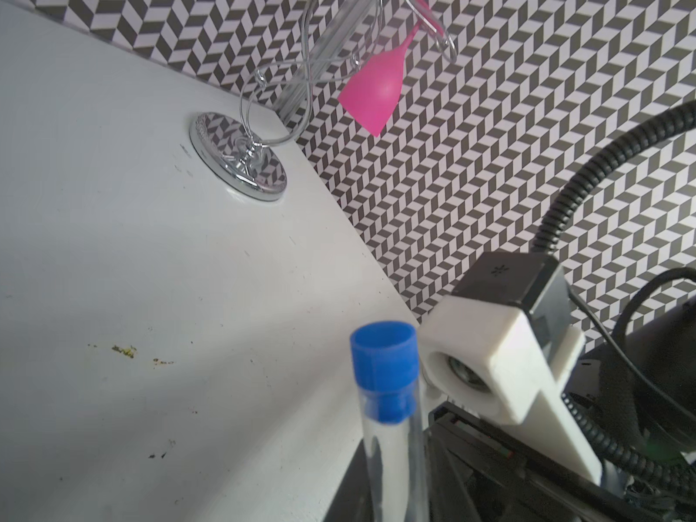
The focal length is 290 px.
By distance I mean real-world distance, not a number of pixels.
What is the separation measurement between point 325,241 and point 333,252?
0.085 feet

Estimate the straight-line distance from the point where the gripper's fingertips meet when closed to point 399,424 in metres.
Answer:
0.033

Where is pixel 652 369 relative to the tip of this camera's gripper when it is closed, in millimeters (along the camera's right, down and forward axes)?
(129, -9, 25)

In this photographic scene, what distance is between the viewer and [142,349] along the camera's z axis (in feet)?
0.853

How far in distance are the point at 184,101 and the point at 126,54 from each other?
7.3cm

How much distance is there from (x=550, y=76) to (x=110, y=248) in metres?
0.690

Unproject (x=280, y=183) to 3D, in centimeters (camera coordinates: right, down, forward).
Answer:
(-10.9, -12.0, 52.2)

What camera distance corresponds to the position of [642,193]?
1.530 feet

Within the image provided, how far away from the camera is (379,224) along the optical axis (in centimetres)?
72.1

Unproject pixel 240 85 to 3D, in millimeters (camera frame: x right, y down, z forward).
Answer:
(-211, -332, 648)

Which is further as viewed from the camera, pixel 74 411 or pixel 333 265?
pixel 333 265

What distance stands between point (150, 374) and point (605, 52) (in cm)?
76.0

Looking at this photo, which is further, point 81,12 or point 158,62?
point 158,62

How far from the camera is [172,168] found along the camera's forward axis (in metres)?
0.401

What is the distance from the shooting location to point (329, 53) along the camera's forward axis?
0.693m

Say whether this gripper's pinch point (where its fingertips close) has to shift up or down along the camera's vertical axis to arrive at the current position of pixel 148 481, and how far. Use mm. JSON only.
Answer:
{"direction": "down", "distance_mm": 87}

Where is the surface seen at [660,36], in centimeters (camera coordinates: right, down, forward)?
(50.3, -34.2, 42.7)

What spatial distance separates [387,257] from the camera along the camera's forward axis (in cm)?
72.5

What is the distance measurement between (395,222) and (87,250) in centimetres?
54.6

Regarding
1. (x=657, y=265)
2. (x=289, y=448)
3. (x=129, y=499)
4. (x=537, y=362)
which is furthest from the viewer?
(x=657, y=265)

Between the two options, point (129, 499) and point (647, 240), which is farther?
point (647, 240)

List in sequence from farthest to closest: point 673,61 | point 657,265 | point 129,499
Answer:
point 657,265 > point 673,61 > point 129,499

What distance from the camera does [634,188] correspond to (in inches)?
18.55

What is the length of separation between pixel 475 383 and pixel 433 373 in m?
0.017

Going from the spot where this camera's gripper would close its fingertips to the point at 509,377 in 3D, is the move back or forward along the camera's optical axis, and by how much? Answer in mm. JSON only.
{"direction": "back", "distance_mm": 17}

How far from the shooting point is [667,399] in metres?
0.107

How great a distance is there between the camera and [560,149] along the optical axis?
0.517m
